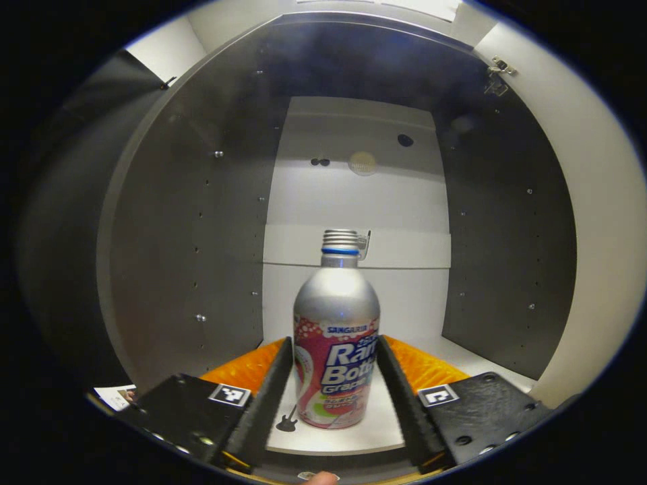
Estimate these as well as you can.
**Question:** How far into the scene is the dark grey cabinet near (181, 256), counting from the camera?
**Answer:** about 0.138m

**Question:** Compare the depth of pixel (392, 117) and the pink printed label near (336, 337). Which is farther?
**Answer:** pixel (392, 117)

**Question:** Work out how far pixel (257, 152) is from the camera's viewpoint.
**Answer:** about 0.274m

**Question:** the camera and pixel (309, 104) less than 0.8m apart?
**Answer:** yes

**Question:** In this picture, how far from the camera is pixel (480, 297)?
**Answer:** about 0.252m

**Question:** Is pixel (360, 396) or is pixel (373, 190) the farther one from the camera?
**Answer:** pixel (373, 190)

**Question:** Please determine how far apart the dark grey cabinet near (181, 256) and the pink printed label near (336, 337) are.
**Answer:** about 0.127m

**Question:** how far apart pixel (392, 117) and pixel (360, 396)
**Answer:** about 0.552m

